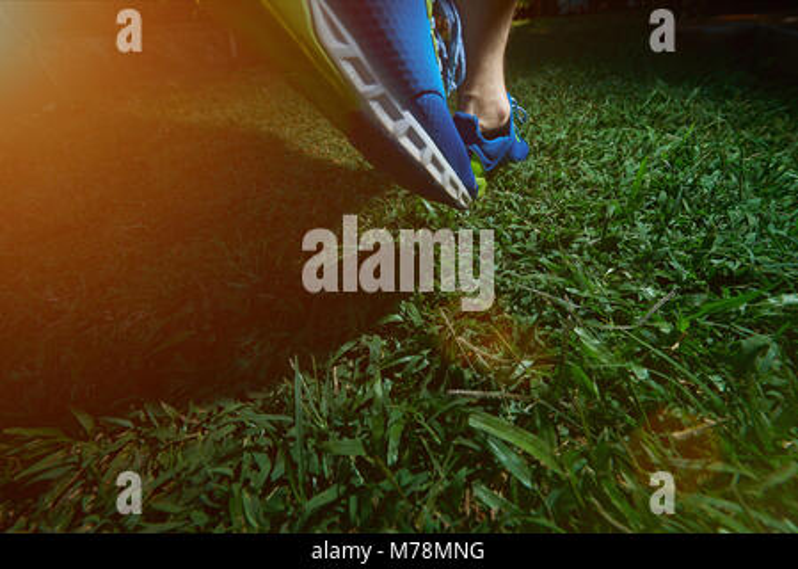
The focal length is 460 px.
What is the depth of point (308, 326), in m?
0.674
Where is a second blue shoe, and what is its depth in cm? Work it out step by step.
Location: (493, 144)
Edges: (468, 148), (519, 136)
Size in the image = √((519 - 468)² + (148 - 136)²) = 52 px
Physical size ≈ 11.0 cm
Distance from the camera = focal length × physical size / size in the image = 460 × 11.0 / 52 = 97.3 cm
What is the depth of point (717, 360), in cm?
56.4
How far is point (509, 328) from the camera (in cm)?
63.8
